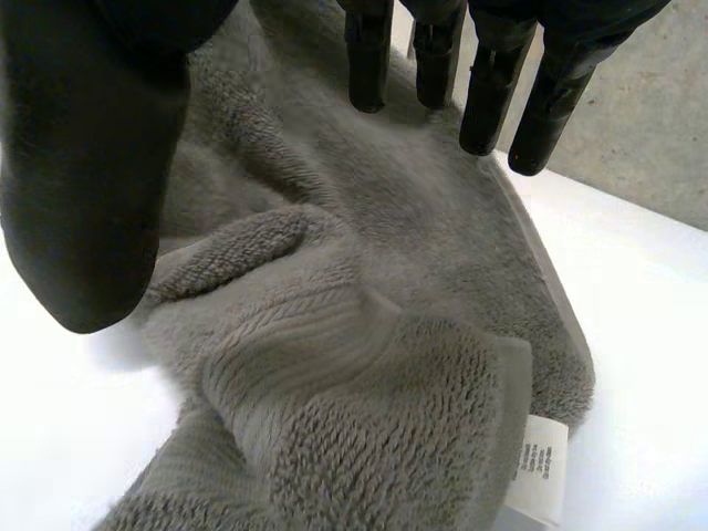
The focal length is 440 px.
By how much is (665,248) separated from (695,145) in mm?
152

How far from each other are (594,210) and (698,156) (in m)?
0.126

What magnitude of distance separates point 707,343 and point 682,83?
348 millimetres

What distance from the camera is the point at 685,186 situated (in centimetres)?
49.7

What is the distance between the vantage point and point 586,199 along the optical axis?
20.78 inches

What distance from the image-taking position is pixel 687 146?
489 millimetres

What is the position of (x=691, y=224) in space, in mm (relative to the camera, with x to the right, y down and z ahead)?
(395, -44, 498)

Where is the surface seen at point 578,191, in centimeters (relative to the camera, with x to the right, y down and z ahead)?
(29.0, -8.9, 55.1)

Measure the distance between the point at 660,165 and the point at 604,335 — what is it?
1.155ft

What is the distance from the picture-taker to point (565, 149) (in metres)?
0.602

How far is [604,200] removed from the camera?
534mm

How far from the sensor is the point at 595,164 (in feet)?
1.884

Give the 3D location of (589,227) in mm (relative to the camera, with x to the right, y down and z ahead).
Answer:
(243, -35, 441)

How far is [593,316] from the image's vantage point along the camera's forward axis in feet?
0.964

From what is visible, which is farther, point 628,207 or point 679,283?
point 628,207

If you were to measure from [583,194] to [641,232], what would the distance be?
10.9 cm

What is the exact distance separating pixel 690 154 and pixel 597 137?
0.352 ft

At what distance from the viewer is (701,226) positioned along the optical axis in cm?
49.0

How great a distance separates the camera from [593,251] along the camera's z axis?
0.387 metres
